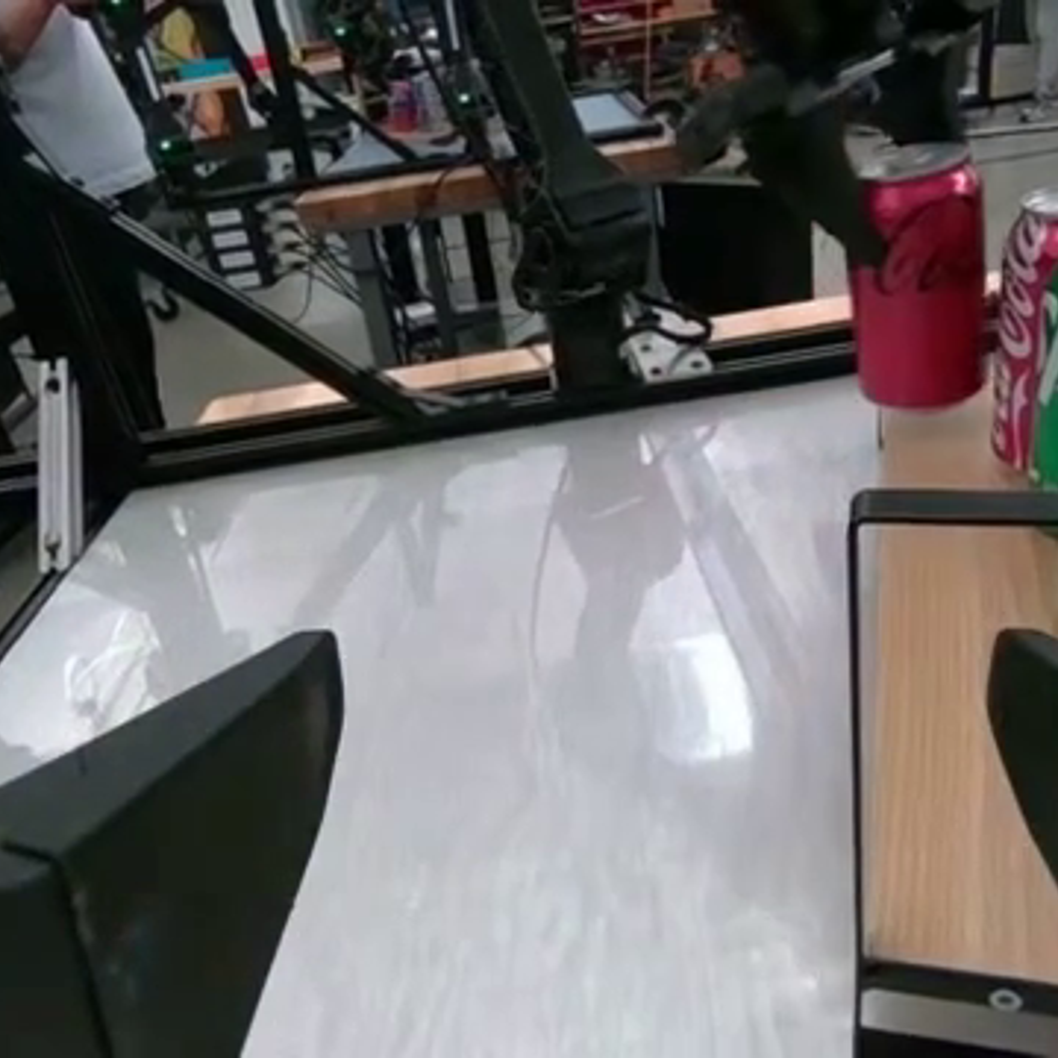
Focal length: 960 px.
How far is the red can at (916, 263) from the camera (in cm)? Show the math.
Real size ≈ 12.5 cm
Opposite edges: (916, 145), (916, 407)
Apparent size = 407 - 145 = 262 px
Depth = focal length · real size / apparent size = 960 · 12.5 / 262 = 45.8 cm
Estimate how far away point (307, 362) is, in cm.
67.2
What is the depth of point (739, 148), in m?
0.462
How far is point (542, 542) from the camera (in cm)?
56.3
